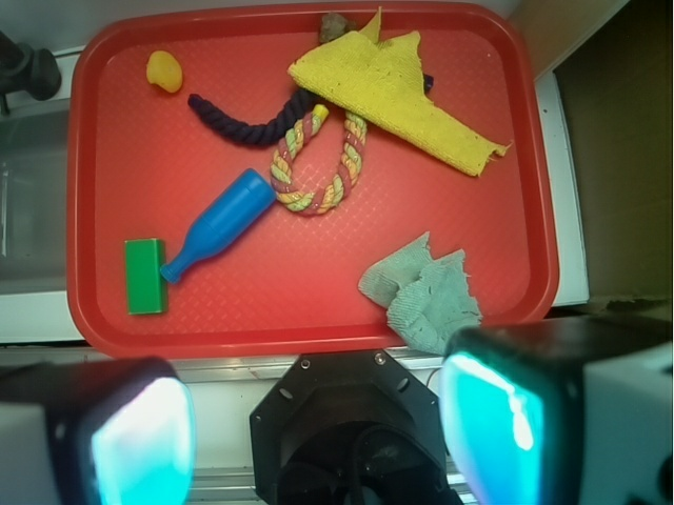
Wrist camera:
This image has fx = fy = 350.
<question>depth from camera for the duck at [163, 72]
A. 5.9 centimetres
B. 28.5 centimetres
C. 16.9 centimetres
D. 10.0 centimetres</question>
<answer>B</answer>
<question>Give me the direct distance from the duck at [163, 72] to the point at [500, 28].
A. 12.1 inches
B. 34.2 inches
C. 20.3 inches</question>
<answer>A</answer>
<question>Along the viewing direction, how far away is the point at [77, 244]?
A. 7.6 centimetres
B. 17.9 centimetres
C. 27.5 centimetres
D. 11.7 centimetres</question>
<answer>C</answer>
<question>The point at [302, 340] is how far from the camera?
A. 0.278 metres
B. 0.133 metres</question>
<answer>A</answer>
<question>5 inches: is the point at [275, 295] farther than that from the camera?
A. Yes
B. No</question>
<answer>A</answer>
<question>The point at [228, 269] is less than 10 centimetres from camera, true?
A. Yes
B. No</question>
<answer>B</answer>
